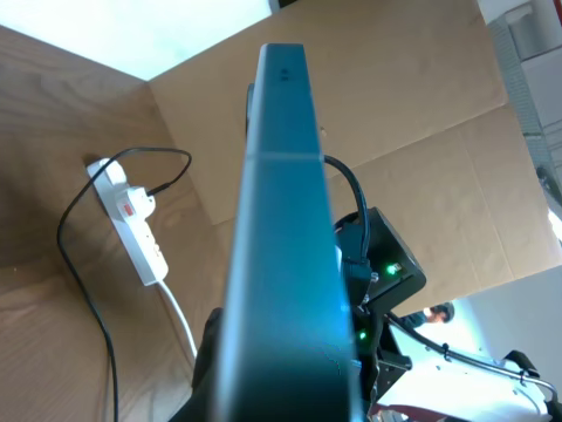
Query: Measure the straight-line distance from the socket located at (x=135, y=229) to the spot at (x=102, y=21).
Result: 0.355 m
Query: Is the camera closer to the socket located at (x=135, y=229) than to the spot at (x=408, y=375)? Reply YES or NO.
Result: NO
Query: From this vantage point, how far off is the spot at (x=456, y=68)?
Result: 0.867 m
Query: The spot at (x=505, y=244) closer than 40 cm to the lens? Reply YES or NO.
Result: NO
